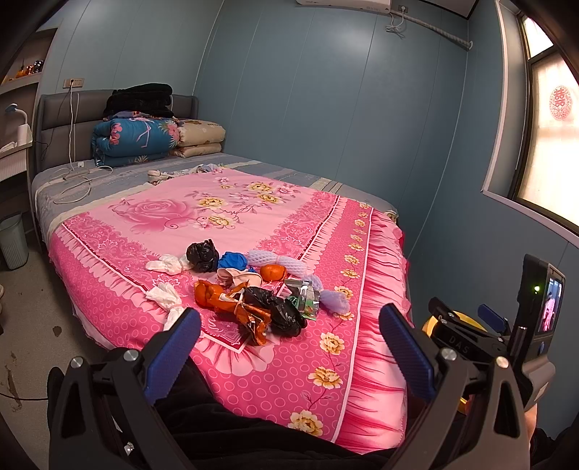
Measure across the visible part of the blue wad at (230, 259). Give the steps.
Physical size ≈ 6.7 cm
Opposite edges: (219, 258), (247, 262)
Size in pixels = sqrt((247 - 219)^2 + (262 - 258)^2) = 28 px
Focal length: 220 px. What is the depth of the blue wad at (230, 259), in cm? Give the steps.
Depth = focal length * physical size / size in pixels = 220 * 6.7 / 28 = 52.6 cm
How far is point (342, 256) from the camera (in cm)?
69.2
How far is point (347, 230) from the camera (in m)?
0.87
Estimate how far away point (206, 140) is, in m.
1.79
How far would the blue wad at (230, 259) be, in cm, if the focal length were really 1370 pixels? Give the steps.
Depth = focal length * physical size / size in pixels = 1370 * 6.7 / 28 = 327.8 cm
